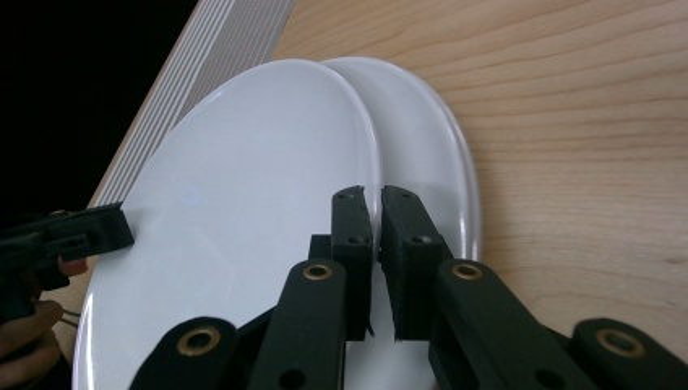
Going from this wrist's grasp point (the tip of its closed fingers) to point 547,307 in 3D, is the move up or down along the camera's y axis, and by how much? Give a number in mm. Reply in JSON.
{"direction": "down", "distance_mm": 25}

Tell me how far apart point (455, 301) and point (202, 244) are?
16.3 cm

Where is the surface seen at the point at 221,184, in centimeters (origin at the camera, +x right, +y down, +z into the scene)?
(-6.9, -0.6, 20.0)

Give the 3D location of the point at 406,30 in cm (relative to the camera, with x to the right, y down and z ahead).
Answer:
(3.4, -8.8, 18.8)

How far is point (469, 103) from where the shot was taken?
5.59 inches

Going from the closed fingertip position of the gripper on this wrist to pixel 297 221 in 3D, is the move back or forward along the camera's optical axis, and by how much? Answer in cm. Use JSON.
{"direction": "forward", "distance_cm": 5.0}

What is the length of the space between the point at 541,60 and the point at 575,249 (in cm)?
7.2

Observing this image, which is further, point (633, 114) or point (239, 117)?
point (239, 117)

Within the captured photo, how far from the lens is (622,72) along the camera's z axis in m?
0.109

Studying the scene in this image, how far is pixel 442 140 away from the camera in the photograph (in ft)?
0.359

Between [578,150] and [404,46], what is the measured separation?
0.107 meters

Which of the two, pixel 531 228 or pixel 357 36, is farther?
pixel 357 36

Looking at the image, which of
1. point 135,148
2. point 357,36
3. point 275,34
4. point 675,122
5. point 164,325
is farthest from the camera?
point 135,148

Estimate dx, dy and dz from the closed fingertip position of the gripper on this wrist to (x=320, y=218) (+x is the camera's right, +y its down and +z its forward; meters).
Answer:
(-0.019, 0.004, 0.040)

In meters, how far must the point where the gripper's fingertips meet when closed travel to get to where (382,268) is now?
0.026

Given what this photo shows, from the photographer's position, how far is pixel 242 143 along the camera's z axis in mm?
197

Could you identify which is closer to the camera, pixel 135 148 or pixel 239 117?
pixel 239 117

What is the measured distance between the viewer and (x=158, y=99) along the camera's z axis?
18.66 inches

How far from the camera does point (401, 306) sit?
77 mm

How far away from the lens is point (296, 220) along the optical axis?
0.164 meters

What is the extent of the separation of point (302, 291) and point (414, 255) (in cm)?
2.5

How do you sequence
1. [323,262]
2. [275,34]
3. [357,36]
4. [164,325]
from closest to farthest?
[323,262], [164,325], [357,36], [275,34]

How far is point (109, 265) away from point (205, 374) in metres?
0.208

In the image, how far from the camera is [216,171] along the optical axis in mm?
204

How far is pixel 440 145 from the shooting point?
0.108m

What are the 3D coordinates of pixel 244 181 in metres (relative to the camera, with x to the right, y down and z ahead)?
(-0.054, -0.007, 0.191)

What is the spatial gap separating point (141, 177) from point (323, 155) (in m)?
0.139
